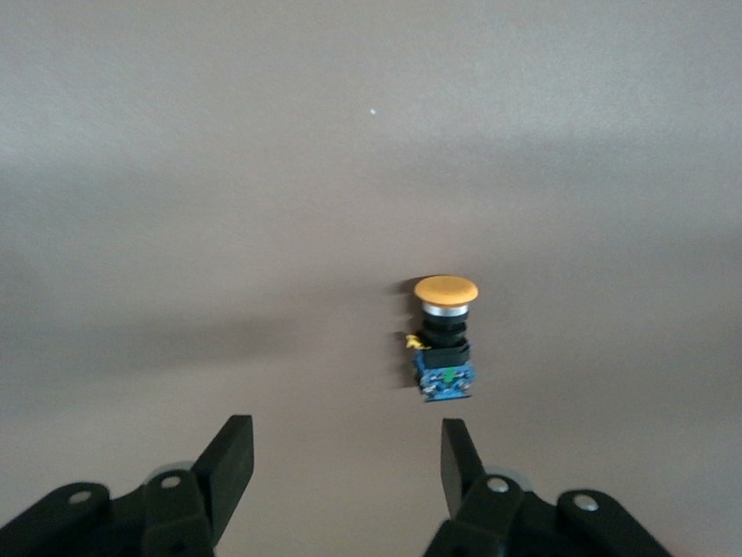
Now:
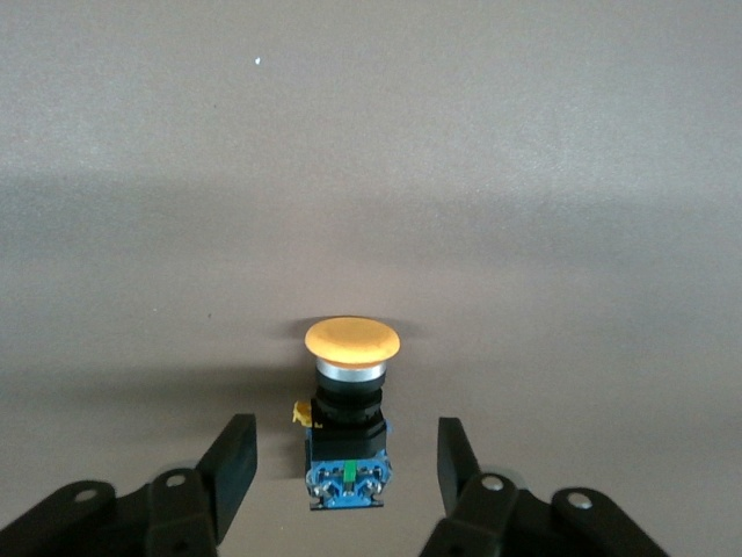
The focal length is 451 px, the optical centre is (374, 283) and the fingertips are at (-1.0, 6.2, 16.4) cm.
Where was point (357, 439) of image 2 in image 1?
[452, 354]
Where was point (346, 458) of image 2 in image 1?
[446, 366]
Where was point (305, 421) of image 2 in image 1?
[418, 346]
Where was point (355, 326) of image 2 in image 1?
[447, 281]
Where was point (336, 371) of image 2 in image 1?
[437, 310]
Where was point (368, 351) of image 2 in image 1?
[457, 295]
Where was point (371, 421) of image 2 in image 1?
[460, 342]
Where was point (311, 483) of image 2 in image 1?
[423, 385]
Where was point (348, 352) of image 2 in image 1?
[444, 297]
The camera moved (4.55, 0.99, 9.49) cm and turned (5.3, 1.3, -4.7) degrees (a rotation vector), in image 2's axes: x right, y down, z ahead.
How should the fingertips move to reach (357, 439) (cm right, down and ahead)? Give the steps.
Same point in image 1: (452, 354)
Lens distortion: small
With the camera's turn undone = (452, 354) rotated by (-5.3, -1.3, 4.7) degrees = (435, 403)
Disparity in x = 435 − 357 = 78 px
Pixels from centre = 435 − 374 = 61 px
Depth = (focal length × move right − pixels from centre × move ahead) ÷ disparity = (451 × 4.55 − 61 × 9.49) ÷ 78 = (2052.05 − 578.89) ÷ 78 = 1473.16 ÷ 78 = 18.9 cm
Right of the camera = (x − centre x) × depth ÷ focal length = (357 − 374) × 18.9 ÷ 451 = -0.7 cm
Down from the camera = (y − centre y) × depth ÷ focal length = (439 − 283) × 18.9 ÷ 451 = 6.5 cm
From the fingertips = (right, down, depth) − fingertips = (-0.7, 6.5, 18.9) − (-1.0, 6.2, 16.4) = (0.3, 0.3, 2.5) cm
Between the fingers? no
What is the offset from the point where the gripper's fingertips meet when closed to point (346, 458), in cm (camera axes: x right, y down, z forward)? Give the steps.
Same point in image 1: (446, 366)
Lens distortion: small
With the camera's turn undone = (446, 366) rotated by (-5.3, -1.3, 4.7) degrees = (428, 415)
Disparity in x = 428 − 346 = 82 px
Pixels from centre = 428 − 374 = 54 px
Depth = (focal length × move right − pixels from centre × move ahead) ÷ disparity = (451 × 4.55 − 54 × 9.49) ÷ 82 = (2052.05 − 512.46) ÷ 82 = 1539.59 ÷ 82 = 18.8 cm
Right of the camera = (x − centre x) × depth ÷ focal length = (346 − 374) × 18.8 ÷ 451 = -1.2 cm
Down from the camera = (y − centre y) × depth ÷ focal length = (458 − 283) × 18.8 ÷ 451 = 7.3 cm
From the fingertips = (right, down, depth) − fingertips = (-1.2, 7.3, 18.8) − (-1.0, 6.2, 16.4) = (-0.2, 1.1, 2.4) cm
Between the fingers? no
